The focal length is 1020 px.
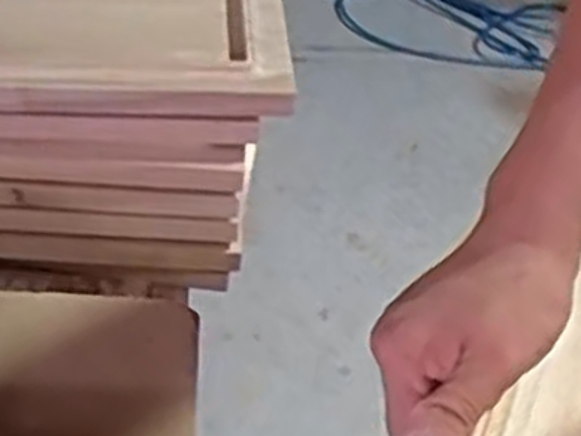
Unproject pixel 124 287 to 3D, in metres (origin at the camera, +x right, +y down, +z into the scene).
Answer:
(-0.117, 0.049, 0.711)

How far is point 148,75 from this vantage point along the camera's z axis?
0.644 meters

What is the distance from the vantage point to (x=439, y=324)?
18.70 inches

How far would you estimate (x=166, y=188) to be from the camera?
2.132 ft

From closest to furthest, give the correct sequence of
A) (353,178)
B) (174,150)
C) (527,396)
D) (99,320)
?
(527,396)
(99,320)
(174,150)
(353,178)

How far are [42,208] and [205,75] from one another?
0.443ft

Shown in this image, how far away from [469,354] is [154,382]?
0.162 m

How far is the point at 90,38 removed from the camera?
0.680 m

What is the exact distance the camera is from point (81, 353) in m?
0.532

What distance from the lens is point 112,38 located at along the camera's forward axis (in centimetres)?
68.1

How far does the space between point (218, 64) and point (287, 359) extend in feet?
3.944

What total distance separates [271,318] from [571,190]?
1.391 m

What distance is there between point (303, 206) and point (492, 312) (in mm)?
1655

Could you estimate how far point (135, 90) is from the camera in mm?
635

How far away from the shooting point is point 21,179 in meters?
0.637

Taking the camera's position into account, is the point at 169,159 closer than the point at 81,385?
No

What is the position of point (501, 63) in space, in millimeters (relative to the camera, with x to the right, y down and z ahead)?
(541, -400, 2768)

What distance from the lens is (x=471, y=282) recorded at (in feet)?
1.572

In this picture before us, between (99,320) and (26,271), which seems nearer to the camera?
(99,320)

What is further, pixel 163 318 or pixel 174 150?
pixel 174 150

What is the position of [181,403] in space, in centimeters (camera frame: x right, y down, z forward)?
(-5.5, 9.4, 51.1)

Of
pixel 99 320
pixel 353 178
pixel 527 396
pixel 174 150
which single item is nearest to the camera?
pixel 527 396

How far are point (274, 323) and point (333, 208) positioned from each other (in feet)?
1.282
